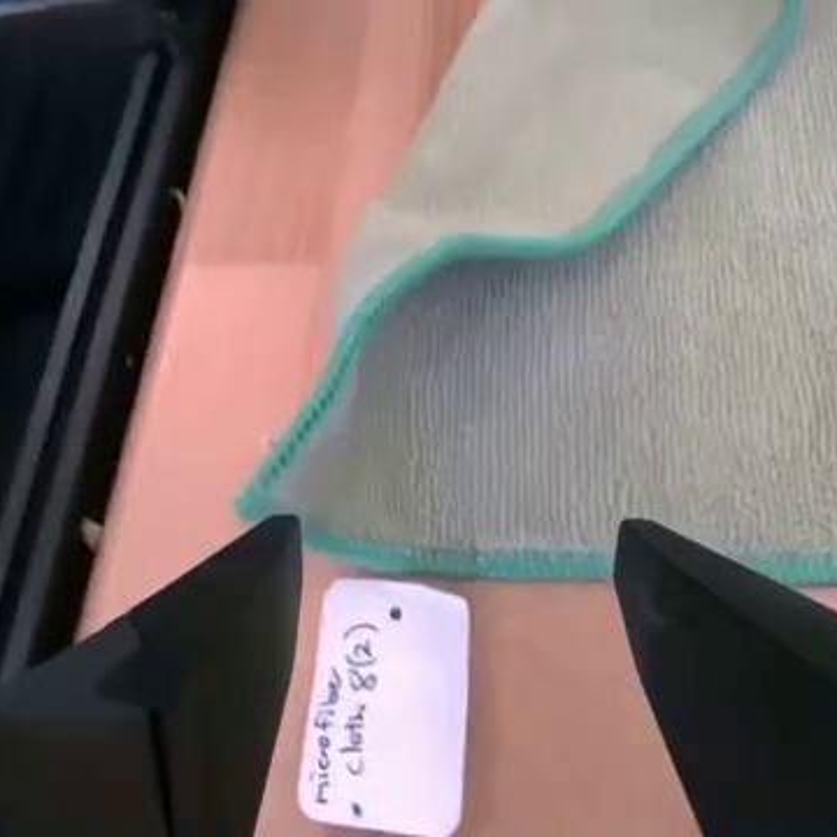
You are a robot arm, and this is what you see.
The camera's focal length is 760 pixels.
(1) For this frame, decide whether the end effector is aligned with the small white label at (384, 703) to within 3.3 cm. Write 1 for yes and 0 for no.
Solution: 0
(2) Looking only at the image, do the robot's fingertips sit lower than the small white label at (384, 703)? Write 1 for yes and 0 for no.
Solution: 0
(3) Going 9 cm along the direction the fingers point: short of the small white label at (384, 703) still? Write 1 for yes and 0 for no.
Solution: 0
